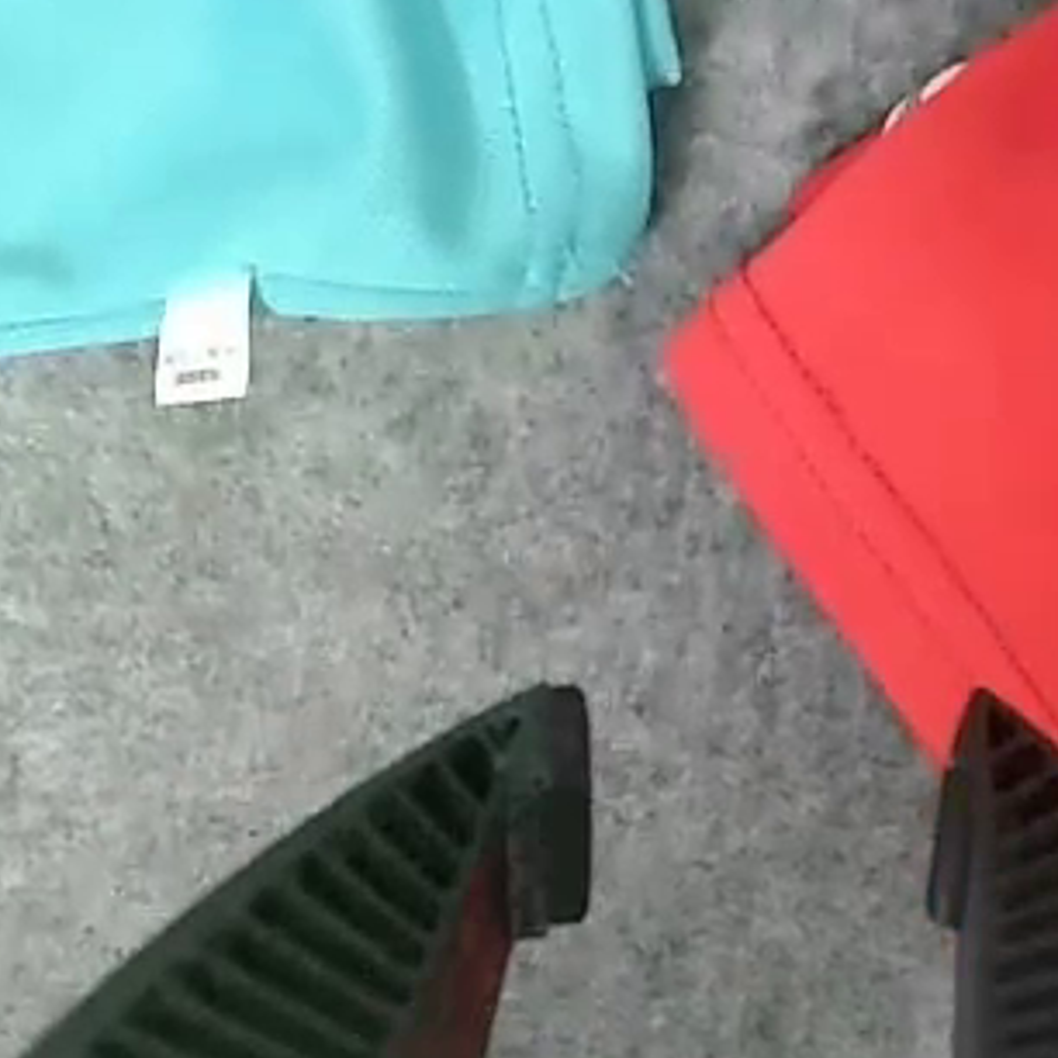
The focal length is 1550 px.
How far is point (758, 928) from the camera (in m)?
0.26
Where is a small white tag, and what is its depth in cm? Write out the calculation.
Location: (205, 323)
Endpoints: (160, 340), (247, 340)
Apparent size = 247 − 160 = 87 px
True size ≈ 1.2 cm
Depth = focal length × true size / apparent size = 1550 × 1.2 / 87 = 21.4 cm
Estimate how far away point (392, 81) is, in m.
0.20
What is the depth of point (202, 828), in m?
0.25
